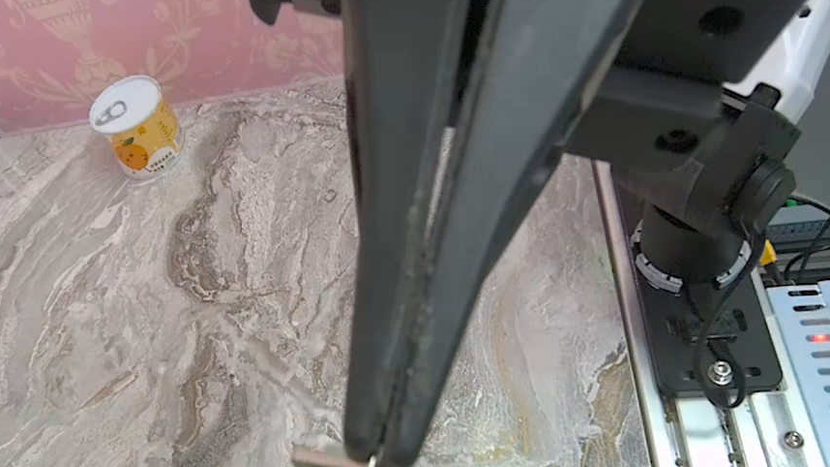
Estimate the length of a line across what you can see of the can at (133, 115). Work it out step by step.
Physical size ≈ 9.0 cm
Edge pixels: (110, 86), (170, 162)
Size in the image = √((170 - 110)² + (162 - 86)²) = 97 px
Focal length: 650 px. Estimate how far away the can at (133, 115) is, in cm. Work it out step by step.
Distance from the camera = focal length × physical size / size in the image = 650 × 9.0 / 97 = 60.3 cm
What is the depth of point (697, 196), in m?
0.364
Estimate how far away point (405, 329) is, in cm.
8.3
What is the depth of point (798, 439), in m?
0.384
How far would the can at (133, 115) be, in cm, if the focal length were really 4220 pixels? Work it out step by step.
Distance from the camera = focal length × physical size / size in the image = 4220 × 9.0 / 97 = 391.5 cm
